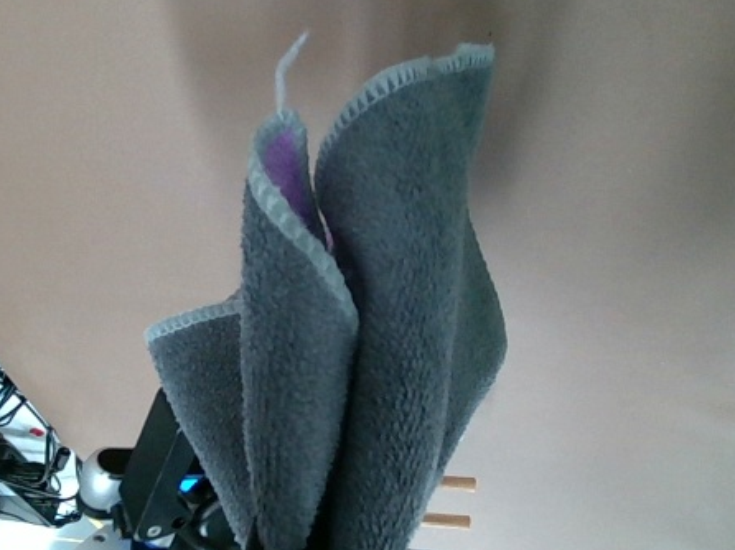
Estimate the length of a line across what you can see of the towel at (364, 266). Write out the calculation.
Physical size ≈ 14.2 cm
Edge pixels: (235, 530), (473, 47)
Size in pixels = √((473 - 235)² + (530 - 47)²) = 538 px
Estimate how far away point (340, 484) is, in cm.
15.1
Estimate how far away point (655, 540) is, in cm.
92.0
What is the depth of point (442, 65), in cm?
16.1
